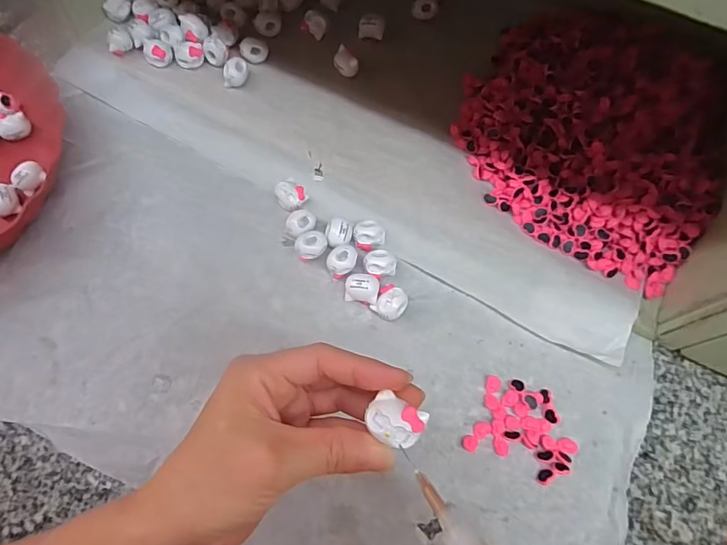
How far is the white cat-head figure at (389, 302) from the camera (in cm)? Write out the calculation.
Endpoints: (400, 288), (380, 318)
Real size ≈ 2.7 cm
Apparent size = √((400 − 380)² + (318 − 288)²) = 36 px
Focal length ≈ 470 px
Depth = focal length × real size ÷ apparent size = 470 × 2.7 ÷ 36 = 35.2 cm
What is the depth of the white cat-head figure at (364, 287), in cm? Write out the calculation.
Endpoints: (344, 287), (380, 287)
Real size ≈ 2.8 cm
Apparent size = 380 − 344 = 36 px
Depth = focal length × real size ÷ apparent size = 470 × 2.8 ÷ 36 = 36.6 cm
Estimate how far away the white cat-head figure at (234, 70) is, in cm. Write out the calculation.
Endpoints: (236, 56), (236, 88)
Real size ≈ 2.9 cm
Apparent size = 88 − 56 = 32 px
Depth = focal length × real size ÷ apparent size = 470 × 2.9 ÷ 32 = 42.6 cm
